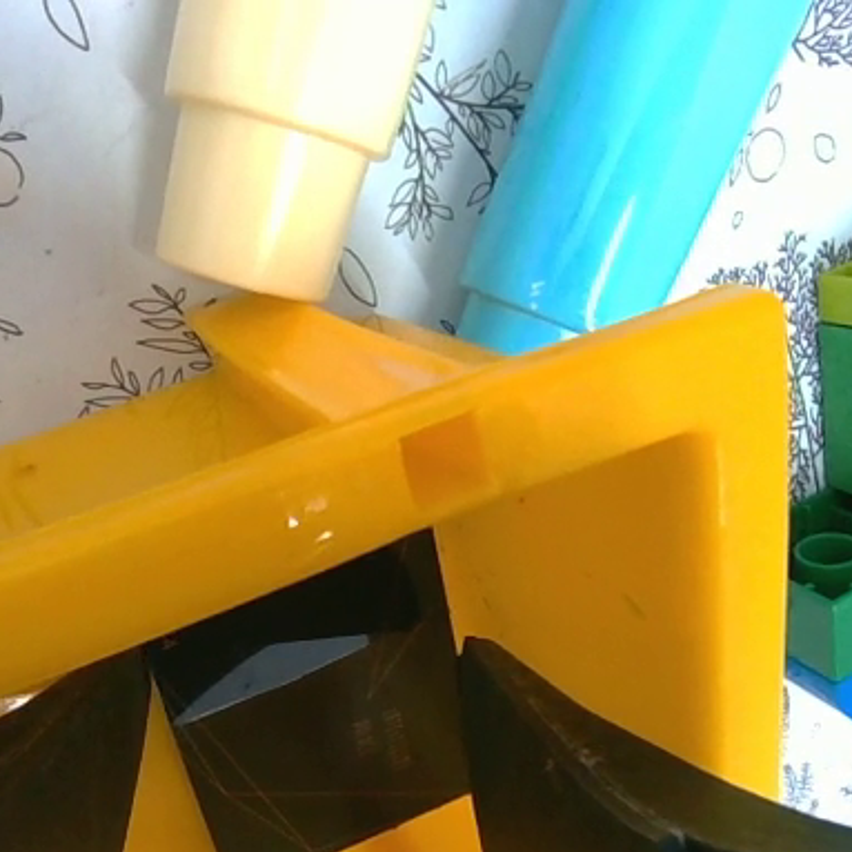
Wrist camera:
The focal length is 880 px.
In this shot, the vertical image direction of the orange tray near (x=263, y=526) with respect to the black credit card near (x=321, y=770) is up.
To be horizontally centred in the photo, the orange tray near (x=263, y=526) would need to move right.
Judged by distance to the camera, the orange tray near (x=263, y=526) versus the black credit card near (x=321, y=770) is closer.
